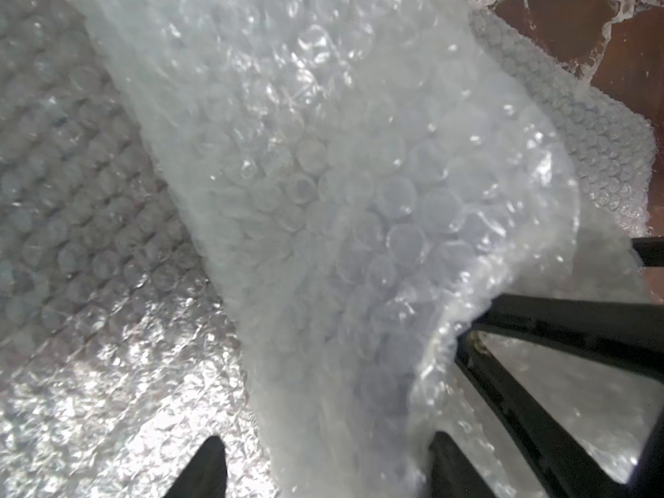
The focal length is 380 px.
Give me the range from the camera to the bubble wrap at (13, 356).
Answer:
0.127 m
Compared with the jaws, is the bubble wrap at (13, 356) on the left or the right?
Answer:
left
